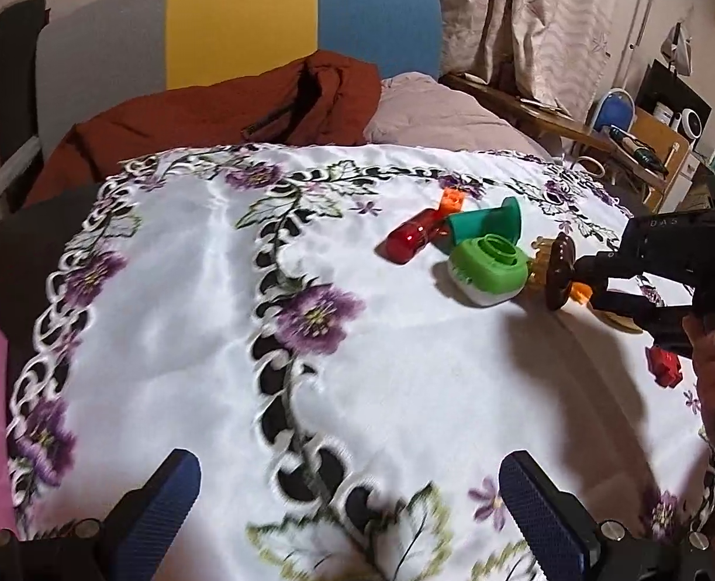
- distance from camera to the surface at (x=565, y=226) (centimetres): 41
- distance from camera to the surface at (x=481, y=493) (centimetres): 15
- distance from camera to the surface at (x=257, y=542) (centimetres): 13
- the surface at (x=554, y=342)/the surface at (x=175, y=199) farther from lens: surface at (x=175, y=199)
